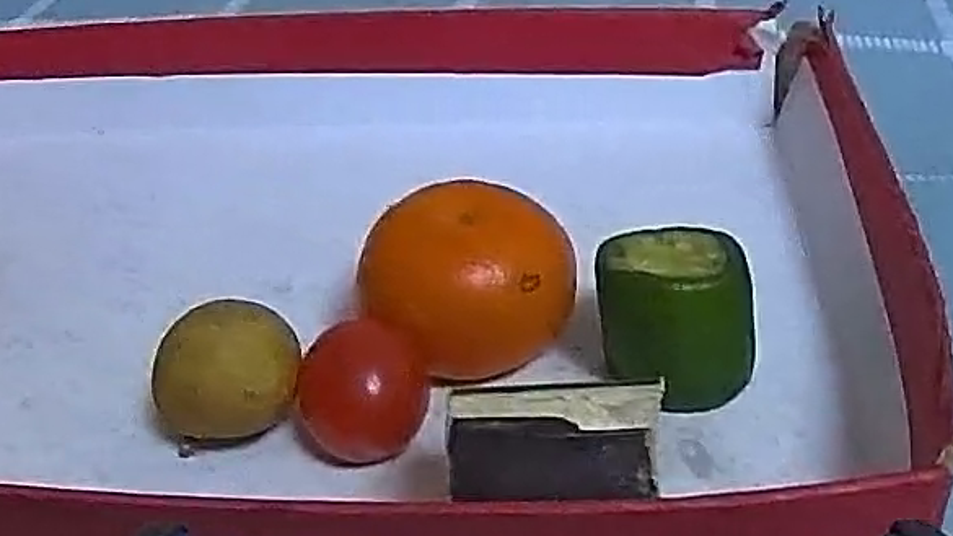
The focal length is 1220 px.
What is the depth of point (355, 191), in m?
0.318
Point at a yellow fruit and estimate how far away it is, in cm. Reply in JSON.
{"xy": [223, 372], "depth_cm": 22.2}
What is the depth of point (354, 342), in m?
0.227
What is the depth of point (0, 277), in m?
0.284
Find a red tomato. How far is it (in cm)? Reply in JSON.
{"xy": [359, 401], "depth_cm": 22.2}
